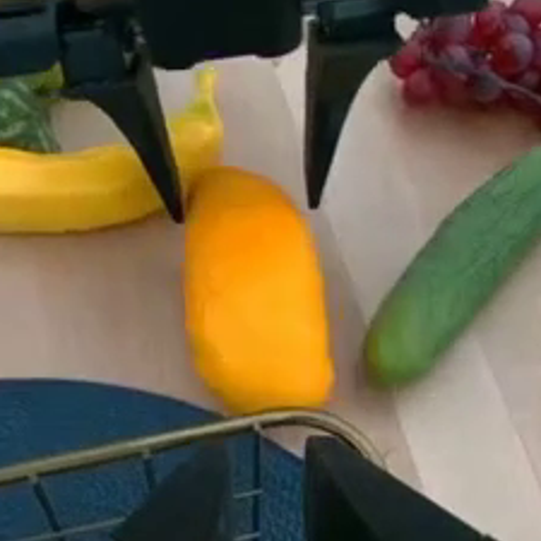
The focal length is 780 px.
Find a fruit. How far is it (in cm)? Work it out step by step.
Position in the image: (470, 256)
Edge pixels: (442, 220), (506, 275)
Size in pixels = √((506 − 442)² + (275 − 220)²) = 84 px
Physical size ≈ 3.5 cm
Depth = focal length × physical size ÷ size in pixels = 780 × 3.5 ÷ 84 = 32.5 cm
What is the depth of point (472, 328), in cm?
34.3
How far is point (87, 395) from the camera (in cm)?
32.8
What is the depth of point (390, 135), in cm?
39.7
